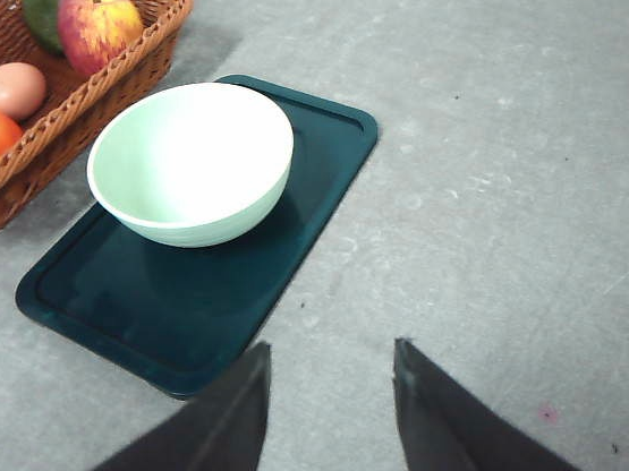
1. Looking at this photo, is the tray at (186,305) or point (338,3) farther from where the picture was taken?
I'd go with point (338,3).
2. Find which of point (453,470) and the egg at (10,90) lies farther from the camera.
The egg at (10,90) is deeper.
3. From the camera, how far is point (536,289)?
About 0.335 m from the camera.
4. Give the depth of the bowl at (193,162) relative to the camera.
It's roughly 0.390 m from the lens.
